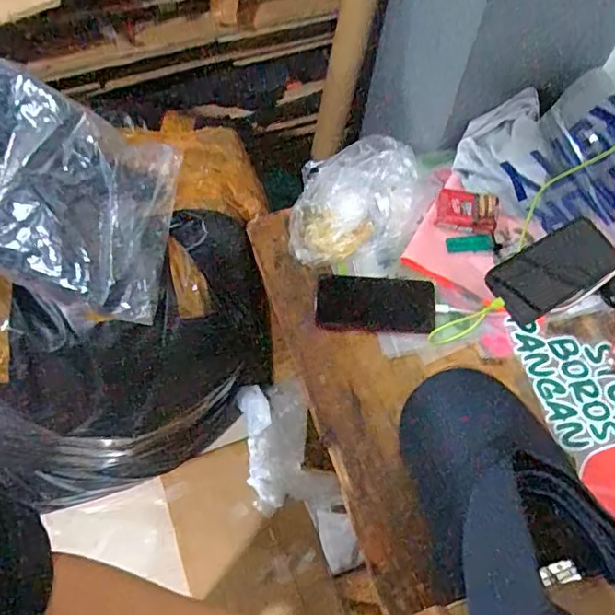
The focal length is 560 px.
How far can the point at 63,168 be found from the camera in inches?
25.41

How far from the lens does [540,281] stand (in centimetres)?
71.5

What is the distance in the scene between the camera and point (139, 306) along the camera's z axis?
667 mm

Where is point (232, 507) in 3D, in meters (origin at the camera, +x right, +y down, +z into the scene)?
(-0.172, 0.460, 1.296)

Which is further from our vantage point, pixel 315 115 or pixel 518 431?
pixel 315 115

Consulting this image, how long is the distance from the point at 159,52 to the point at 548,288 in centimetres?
77.6

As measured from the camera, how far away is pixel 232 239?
30.47 inches

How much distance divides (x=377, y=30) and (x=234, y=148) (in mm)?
425

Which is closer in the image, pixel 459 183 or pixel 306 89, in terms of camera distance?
pixel 459 183

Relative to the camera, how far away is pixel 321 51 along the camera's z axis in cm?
116.1

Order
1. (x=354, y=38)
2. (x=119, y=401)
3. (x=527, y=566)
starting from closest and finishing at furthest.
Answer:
(x=527, y=566) → (x=119, y=401) → (x=354, y=38)

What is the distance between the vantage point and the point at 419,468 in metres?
0.642

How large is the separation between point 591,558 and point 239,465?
2.891 feet

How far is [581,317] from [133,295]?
0.576m

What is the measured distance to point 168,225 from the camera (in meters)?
0.720

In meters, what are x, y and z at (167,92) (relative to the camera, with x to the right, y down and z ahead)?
(-0.292, -0.447, 1.175)

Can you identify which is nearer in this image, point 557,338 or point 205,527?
point 557,338

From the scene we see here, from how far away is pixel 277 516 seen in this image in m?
1.250

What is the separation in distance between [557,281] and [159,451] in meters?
0.773

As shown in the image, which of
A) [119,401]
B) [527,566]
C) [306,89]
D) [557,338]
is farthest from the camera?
[306,89]

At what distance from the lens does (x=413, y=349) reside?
27.87 inches

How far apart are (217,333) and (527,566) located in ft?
1.559

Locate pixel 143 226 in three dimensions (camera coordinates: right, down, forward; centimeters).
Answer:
(-20.0, -9.8, 68.6)
